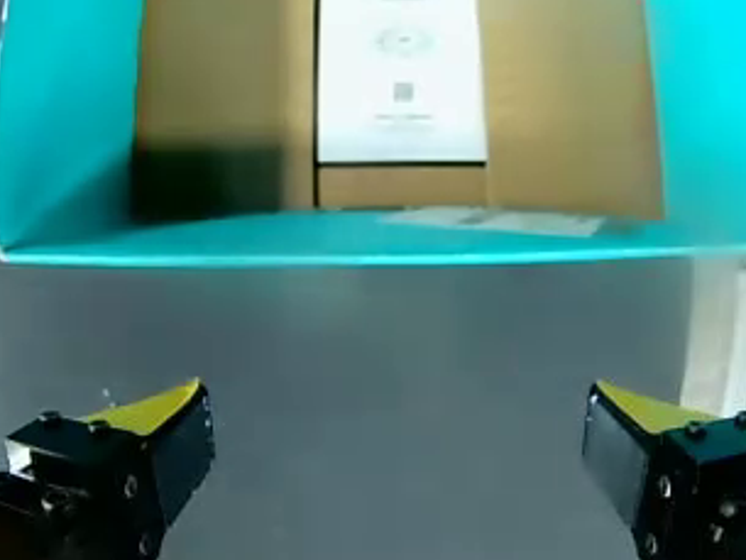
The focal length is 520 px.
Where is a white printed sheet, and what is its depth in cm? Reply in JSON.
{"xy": [402, 55], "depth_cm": 34.9}
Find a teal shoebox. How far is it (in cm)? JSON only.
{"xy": [69, 25], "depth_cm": 24.9}
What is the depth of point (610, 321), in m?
0.353
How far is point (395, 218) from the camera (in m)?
0.307
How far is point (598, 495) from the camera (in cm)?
35.6
